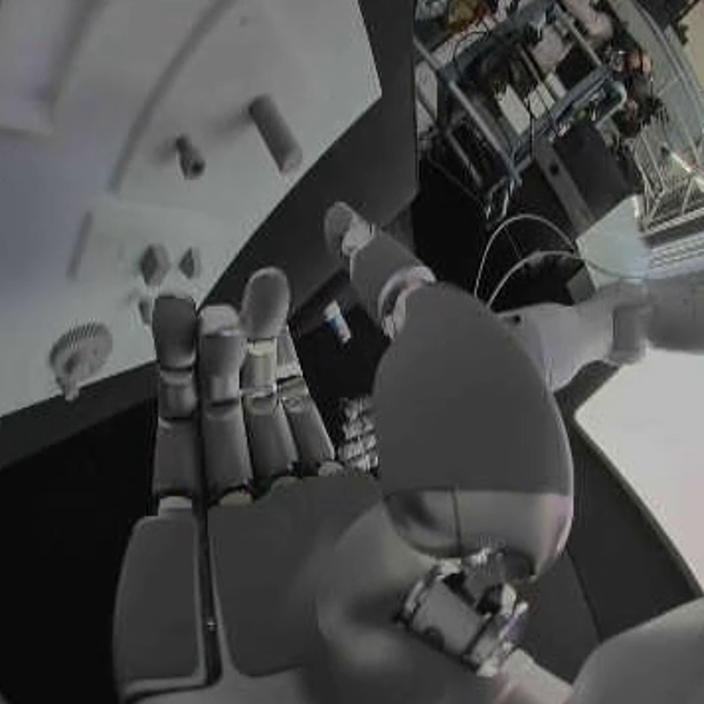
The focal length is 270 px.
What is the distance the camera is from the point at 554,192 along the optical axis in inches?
29.32

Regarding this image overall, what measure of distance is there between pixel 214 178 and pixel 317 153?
0.343ft

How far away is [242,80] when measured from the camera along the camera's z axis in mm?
104

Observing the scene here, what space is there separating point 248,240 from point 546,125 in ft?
3.499

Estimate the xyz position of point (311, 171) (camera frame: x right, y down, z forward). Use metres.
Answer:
(-0.040, -0.144, 0.237)

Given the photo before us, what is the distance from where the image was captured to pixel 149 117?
0.273 ft

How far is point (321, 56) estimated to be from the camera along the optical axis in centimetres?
12.4

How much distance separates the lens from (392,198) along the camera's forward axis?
495mm

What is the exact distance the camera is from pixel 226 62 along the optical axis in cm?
8.9

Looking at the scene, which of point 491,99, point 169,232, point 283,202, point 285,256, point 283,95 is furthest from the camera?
point 491,99

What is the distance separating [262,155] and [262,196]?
0.164 feet

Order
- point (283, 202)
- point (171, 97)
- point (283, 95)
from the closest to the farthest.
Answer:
point (171, 97) → point (283, 95) → point (283, 202)

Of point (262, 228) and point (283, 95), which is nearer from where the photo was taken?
point (283, 95)

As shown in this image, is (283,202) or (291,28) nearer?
(291,28)

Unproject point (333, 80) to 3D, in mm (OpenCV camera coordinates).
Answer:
(-12, -156, 149)

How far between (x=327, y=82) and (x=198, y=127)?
96 millimetres

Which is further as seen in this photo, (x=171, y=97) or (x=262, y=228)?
(x=262, y=228)

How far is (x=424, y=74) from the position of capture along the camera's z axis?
4.291 ft

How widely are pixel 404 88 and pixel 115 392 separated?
0.479 meters

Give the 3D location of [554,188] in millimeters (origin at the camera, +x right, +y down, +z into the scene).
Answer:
(752, -455, 730)

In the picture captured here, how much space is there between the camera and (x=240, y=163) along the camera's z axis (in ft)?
0.519

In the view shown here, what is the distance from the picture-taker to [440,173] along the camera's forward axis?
2567mm

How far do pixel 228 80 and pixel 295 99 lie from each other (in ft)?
0.188
